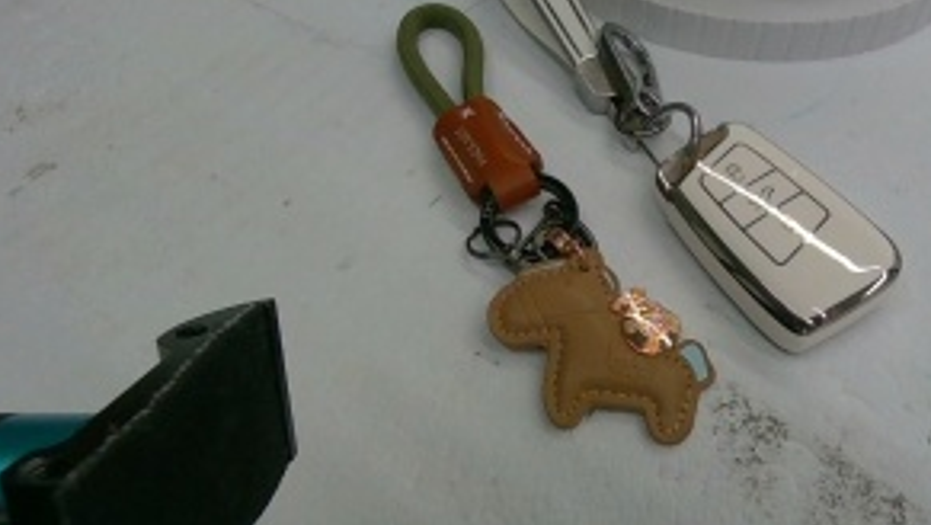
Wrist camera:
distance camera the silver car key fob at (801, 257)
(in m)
Depth: 0.169 meters.
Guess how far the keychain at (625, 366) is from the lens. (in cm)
The keychain at (625, 366) sits about 16.3 centimeters away.
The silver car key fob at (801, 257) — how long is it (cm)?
I make the silver car key fob at (801, 257) about 6.0 centimeters.
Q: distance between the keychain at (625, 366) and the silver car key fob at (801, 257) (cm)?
About 5.1 centimeters apart.
